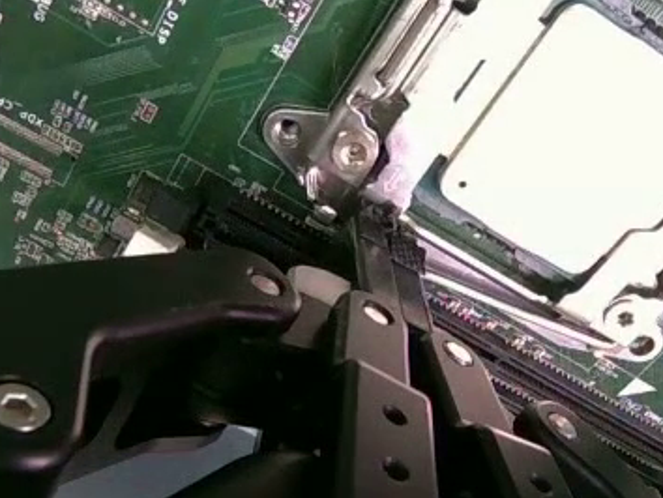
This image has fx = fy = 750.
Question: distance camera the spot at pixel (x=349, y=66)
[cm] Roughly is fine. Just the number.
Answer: 14

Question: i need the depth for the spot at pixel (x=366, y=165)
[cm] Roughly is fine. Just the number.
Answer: 14

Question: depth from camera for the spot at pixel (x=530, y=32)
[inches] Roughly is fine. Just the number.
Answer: 5

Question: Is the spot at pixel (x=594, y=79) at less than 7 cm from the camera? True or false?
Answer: false

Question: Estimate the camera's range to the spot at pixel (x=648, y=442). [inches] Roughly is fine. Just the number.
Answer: 7

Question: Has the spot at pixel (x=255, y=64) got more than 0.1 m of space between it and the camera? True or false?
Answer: true

